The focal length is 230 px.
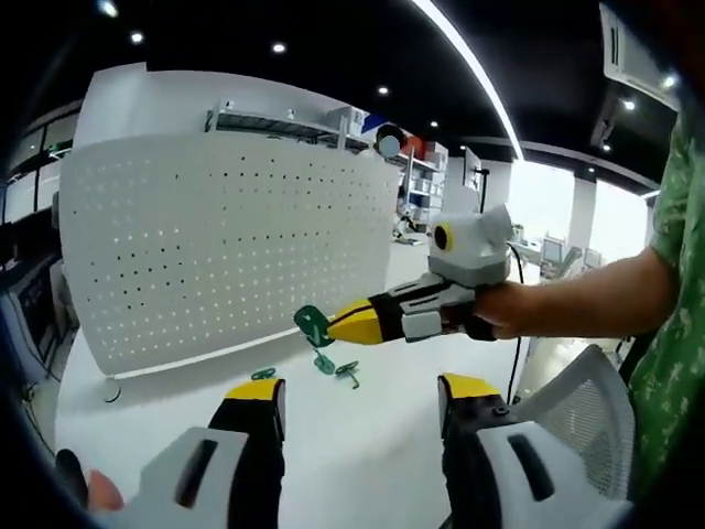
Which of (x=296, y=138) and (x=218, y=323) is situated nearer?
(x=218, y=323)

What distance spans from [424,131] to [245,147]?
509.2cm

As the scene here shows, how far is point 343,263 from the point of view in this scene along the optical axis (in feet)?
1.69

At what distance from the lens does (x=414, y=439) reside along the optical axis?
246mm

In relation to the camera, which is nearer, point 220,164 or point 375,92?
point 220,164

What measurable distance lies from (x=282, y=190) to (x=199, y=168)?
148 mm

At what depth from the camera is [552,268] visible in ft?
8.58

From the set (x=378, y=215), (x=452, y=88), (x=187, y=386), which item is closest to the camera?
(x=187, y=386)

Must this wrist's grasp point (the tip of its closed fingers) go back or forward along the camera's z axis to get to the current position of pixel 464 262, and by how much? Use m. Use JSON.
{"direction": "forward", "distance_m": 0.061}

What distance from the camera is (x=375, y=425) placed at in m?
0.27

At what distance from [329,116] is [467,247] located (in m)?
3.31

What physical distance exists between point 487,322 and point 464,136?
5501 millimetres

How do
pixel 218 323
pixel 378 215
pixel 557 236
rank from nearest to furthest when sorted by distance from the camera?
pixel 218 323 → pixel 378 215 → pixel 557 236

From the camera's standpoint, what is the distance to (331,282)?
1.664ft

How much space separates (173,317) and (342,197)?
1.268 feet

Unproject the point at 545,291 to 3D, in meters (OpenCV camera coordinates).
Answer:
(0.194, 0.022, 0.183)

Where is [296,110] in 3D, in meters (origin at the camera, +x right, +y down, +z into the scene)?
(-0.820, -2.118, 2.499)

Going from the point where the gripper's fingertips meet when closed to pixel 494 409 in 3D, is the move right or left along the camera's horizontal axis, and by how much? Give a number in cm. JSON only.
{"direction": "right", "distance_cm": 5.8}

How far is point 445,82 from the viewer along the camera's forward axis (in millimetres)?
2323

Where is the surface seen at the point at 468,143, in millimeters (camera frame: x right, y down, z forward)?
(2598, -2974, 4471)

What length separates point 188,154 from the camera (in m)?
0.23

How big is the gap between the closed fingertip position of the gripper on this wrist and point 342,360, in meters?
0.30

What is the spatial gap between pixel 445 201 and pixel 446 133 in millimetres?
1626

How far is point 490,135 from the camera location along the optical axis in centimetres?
380.7

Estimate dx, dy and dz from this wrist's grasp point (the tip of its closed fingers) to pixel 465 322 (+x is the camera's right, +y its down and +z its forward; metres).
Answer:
(0.097, -0.004, 0.064)

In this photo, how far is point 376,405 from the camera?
0.31m
